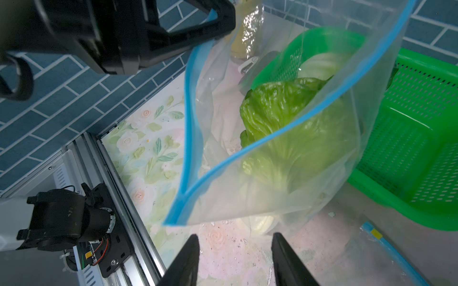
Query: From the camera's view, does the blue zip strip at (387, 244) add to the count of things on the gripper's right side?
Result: yes
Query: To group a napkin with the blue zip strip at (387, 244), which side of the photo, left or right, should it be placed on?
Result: right
